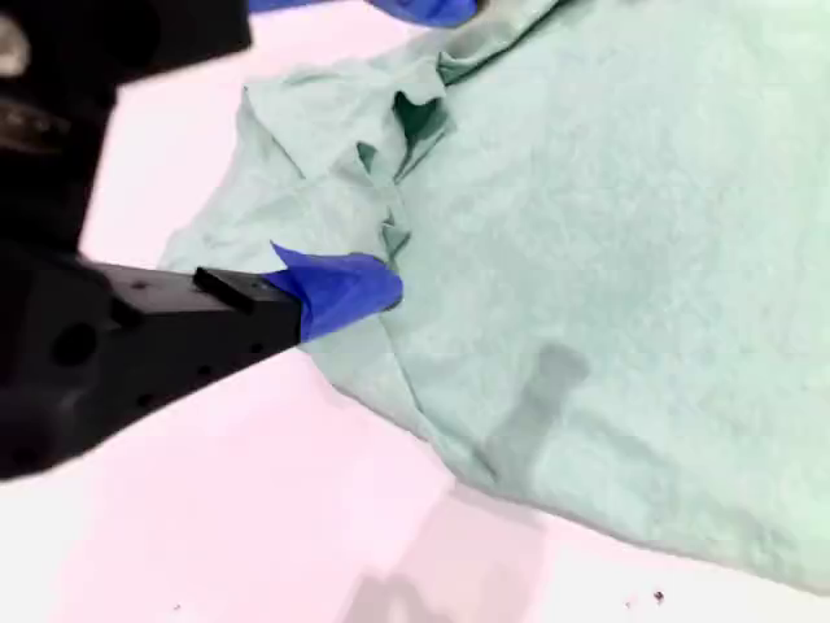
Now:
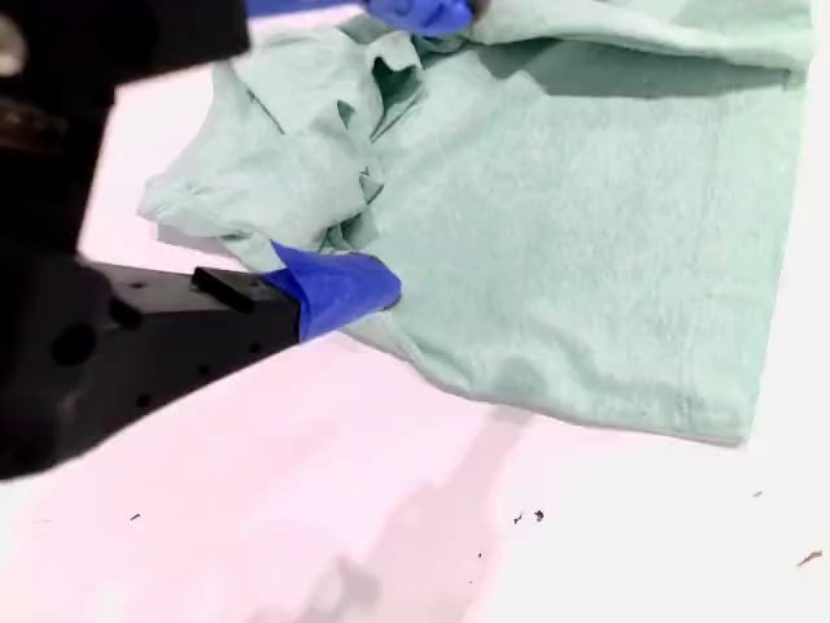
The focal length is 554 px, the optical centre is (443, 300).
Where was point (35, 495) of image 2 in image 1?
[70, 582]
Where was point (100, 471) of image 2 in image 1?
[137, 553]
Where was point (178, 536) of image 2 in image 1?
out of view
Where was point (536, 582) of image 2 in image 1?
out of view
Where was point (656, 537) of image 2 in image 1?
out of view
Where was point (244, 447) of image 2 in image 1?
[295, 520]
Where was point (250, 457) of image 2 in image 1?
[303, 532]
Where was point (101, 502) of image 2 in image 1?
[140, 591]
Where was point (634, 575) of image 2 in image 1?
out of view
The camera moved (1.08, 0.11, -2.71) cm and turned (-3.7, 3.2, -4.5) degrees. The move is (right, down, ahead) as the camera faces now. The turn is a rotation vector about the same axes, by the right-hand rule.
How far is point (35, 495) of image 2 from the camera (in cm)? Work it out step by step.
Match in image 1: (70, 582)
Lens distortion: too large to triangulate
Depth by eye ≈ 23.8 cm
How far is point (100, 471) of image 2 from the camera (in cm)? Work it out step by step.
Match in image 1: (137, 553)
Lens distortion: too large to triangulate
Depth by eye ≈ 22.7 cm
